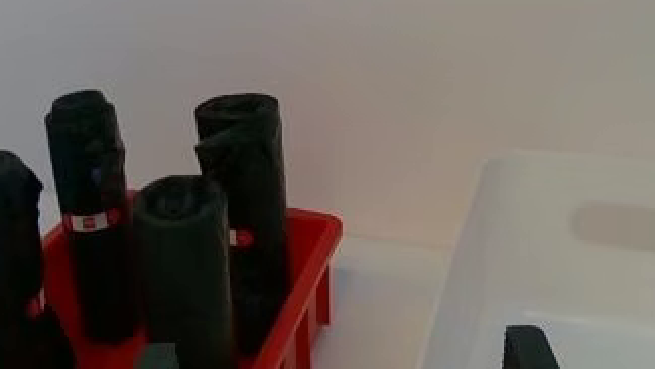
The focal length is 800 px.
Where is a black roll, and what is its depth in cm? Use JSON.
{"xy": [238, 126], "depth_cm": 42.6}
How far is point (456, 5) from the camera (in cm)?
53.8
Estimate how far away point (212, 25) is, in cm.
59.5
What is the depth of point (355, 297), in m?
0.552
